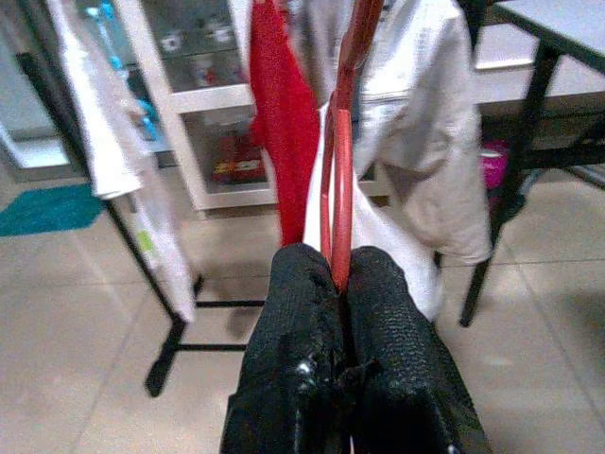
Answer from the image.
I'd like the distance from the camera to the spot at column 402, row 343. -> approximately 6.1 centimetres
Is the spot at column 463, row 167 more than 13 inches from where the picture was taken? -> yes
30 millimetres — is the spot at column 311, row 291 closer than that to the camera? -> no
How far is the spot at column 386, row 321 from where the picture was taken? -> approximately 6.5 centimetres
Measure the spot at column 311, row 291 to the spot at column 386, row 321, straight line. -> approximately 1.4 centimetres
